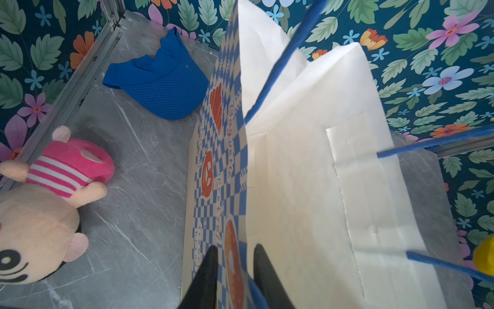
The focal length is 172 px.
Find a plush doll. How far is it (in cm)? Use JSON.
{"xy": [48, 192], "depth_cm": 22.2}
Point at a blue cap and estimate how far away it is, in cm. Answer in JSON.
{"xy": [160, 82], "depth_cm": 35.0}
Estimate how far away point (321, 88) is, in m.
0.190
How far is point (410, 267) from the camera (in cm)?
12.1
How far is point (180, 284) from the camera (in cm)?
29.4
